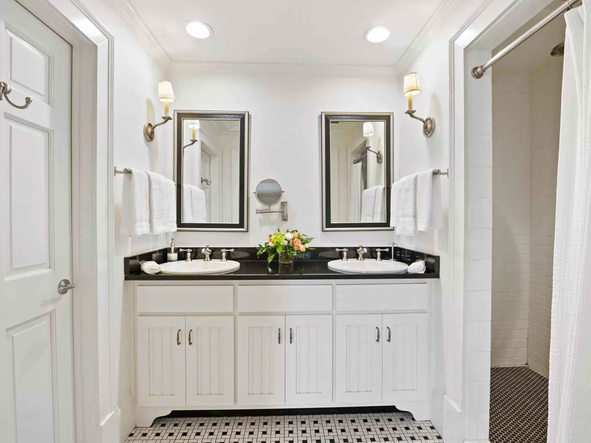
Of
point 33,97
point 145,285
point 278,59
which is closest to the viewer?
point 33,97

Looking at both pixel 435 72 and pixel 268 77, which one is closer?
pixel 435 72

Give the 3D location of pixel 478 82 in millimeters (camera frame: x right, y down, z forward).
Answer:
(925, -701, 1571)

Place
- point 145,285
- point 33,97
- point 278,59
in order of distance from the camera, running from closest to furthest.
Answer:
point 33,97
point 145,285
point 278,59

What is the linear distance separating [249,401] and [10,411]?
110 cm

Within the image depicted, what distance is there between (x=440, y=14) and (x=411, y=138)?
0.73 meters

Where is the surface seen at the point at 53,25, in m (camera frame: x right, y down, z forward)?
(-1.02, -0.82, 1.35)

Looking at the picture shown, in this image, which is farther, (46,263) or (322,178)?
(322,178)

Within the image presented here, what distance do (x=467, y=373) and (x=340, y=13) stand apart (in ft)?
6.78

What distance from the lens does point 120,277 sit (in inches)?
68.5

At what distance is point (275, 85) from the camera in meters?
2.43

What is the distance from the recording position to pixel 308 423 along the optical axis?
1877 mm

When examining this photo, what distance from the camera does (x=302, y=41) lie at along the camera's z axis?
6.80 ft

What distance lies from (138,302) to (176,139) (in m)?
1.24

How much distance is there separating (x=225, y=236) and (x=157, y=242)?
48cm

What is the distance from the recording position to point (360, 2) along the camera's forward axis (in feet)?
5.60

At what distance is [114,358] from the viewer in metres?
1.68

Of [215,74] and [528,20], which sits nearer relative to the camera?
[528,20]

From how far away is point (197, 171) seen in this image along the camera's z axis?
2418mm

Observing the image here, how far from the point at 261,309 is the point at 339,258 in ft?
2.75

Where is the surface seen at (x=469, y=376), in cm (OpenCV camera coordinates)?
(88, 79, 158)

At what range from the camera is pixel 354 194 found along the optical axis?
2.44 meters

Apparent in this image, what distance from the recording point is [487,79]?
158 centimetres
